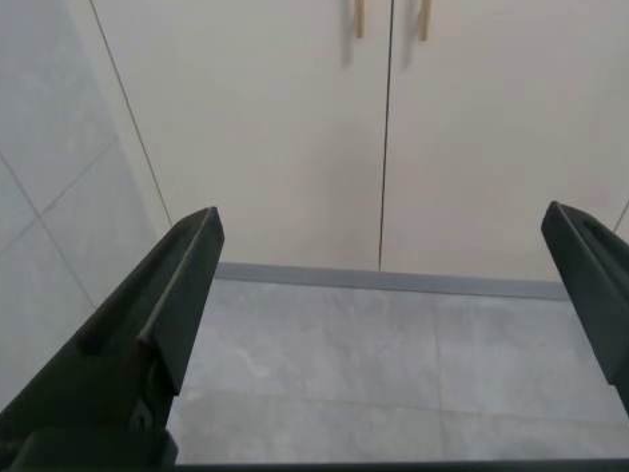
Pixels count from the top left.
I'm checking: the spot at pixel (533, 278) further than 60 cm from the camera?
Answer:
yes
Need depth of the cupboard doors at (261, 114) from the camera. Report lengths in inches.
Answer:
26.9
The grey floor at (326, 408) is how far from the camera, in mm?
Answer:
804
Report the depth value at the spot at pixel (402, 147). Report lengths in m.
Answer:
0.683
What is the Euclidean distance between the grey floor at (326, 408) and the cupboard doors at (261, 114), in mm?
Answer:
531
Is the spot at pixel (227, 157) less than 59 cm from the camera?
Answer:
no
